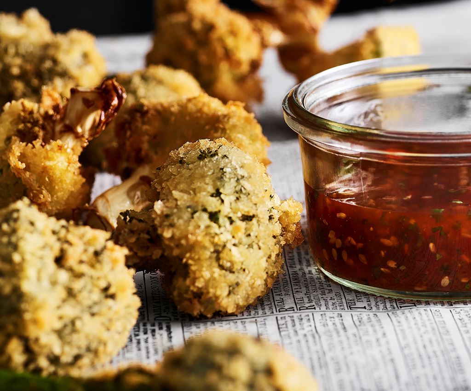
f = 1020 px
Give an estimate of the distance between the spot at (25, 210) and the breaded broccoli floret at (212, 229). Approximately 5.1 centimeters.
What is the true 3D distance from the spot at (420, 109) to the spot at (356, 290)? Around 7.9 centimeters, point to point.
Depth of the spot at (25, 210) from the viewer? 25.9 centimeters, roughly.
